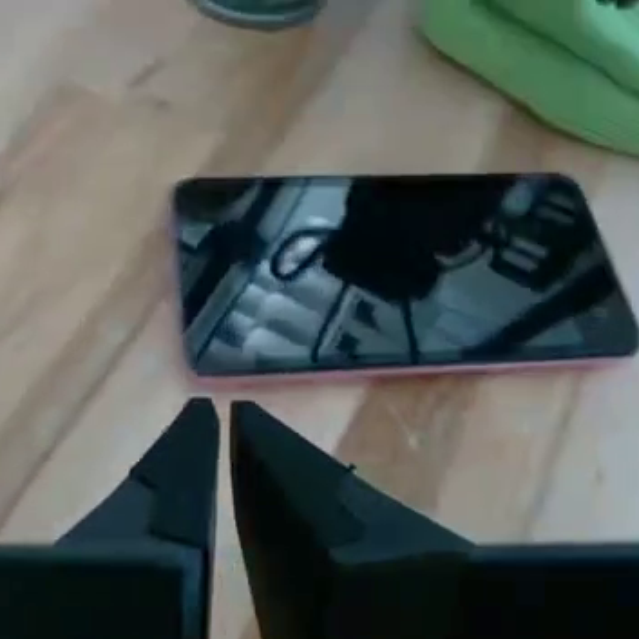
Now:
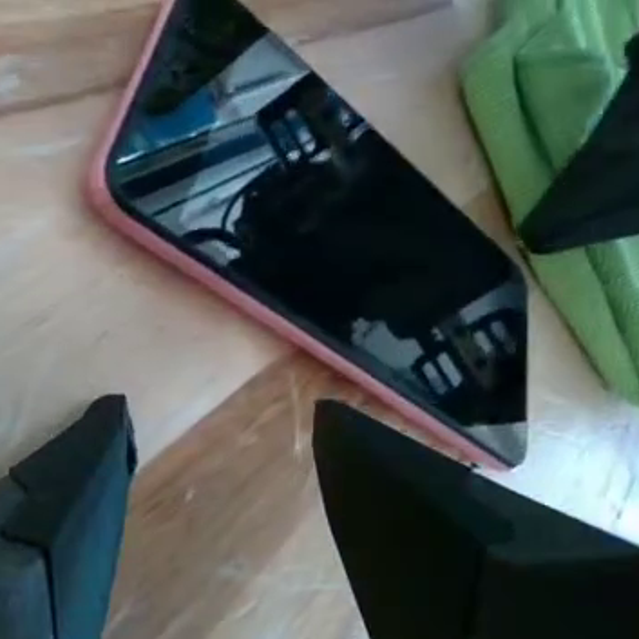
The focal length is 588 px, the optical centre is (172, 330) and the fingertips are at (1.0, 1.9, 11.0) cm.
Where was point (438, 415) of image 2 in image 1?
[534, 356]
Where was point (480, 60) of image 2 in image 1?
[433, 7]
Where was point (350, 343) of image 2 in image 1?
[416, 351]
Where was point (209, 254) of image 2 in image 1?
[277, 365]
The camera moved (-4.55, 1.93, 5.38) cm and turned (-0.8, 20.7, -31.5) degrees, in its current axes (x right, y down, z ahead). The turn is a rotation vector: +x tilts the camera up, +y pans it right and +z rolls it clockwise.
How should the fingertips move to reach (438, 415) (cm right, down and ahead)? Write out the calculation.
Match in image 1: (534, 356)
Lens distortion: small
Corrected for the turn = (534, 356) rotated by (0.8, -20.7, 31.5) degrees = (240, 455)
Parallax in x = 240 - 438 = -198 px
Pixels from centre = 240 - 172 = 68 px
Depth = (focal length * move right - pixels from centre * move ahead) / parallax = (588 * (-4.55) - 68 * 5.38) / (-198) = (-2675.4 - 365.84) / (-198) = -3041.24 / (-198) = 15.4 cm
Right of the camera = (x - centre x) * depth / focal length = (438 - 172) * 15.4 / 588 = 7.0 cm
Down from the camera = (y - centre y) * depth / focal length = (415 - 330) * 15.4 / 588 = 2.2 cm
Offset = (right, down, depth) - fingertips = (7.0, 2.2, 15.4) - (1.0, 1.9, 11.0) = (6.0, 0.3, 4.4) cm
Between the fingers? no
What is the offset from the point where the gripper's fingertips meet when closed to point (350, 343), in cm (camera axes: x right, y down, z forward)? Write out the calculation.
Match in image 1: (416, 351)
Lens distortion: small
Corrected for the turn = (416, 351) rotated by (0.8, -20.7, 31.5) degrees = (160, 403)
Parallax in x = 160 - 350 = -190 px
Pixels from centre = 160 - 172 = -12 px
Depth = (focal length * move right - pixels from centre * move ahead) / parallax = (588 * (-4.55) - (-12) * 5.38) / (-190) = (-2675.4 - (-64.56)) / (-190) = -2610.84 / (-190) = 13.7 cm
Right of the camera = (x - centre x) * depth / focal length = (350 - 172) * 13.7 / 588 = 4.1 cm
Down from the camera = (y - centre y) * depth / focal length = (343 - 330) * 13.7 / 588 = 0.3 cm
Offset = (right, down, depth) - fingertips = (4.1, 0.3, 13.7) - (1.0, 1.9, 11.0) = (3.1, -1.6, 2.7) cm
Between the fingers? no
